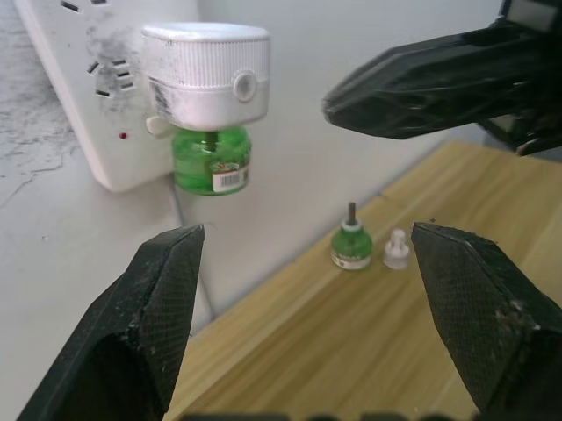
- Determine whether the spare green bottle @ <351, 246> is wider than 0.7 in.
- yes
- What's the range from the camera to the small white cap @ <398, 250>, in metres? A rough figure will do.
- 0.37 m from the camera.
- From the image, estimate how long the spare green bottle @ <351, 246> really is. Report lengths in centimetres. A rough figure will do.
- 7 cm, roughly.
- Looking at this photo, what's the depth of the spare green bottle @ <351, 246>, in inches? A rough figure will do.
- The camera is 15 in from the spare green bottle @ <351, 246>.
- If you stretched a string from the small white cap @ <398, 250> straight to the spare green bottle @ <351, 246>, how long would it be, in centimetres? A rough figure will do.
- About 5 cm.
